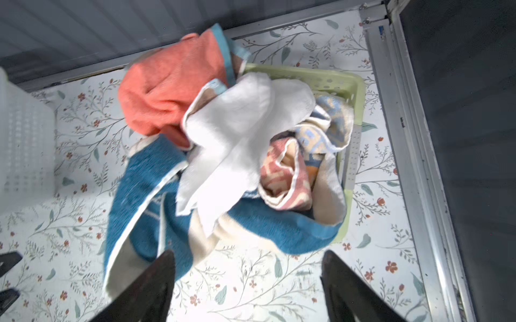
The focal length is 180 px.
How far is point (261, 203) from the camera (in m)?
0.25
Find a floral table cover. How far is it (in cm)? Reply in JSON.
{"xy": [246, 284], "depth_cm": 31.2}
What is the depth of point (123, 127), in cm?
38.5
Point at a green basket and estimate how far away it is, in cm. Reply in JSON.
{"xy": [346, 84], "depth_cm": 24.6}
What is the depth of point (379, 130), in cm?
30.2
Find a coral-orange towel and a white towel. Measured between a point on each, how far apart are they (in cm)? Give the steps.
Coral-orange towel: pixel (164, 82), depth: about 22.1 cm
White towel: pixel (262, 106), depth: about 21.8 cm
Difference in the image plane: about 12.3 cm
Depth difference = 22.1 - 21.8 = 0.3 cm
Total distance = sqrt(difference in the image plane^2 + depth difference^2) = sqrt(12.3^2 + 0.3^2) = 12.3 cm
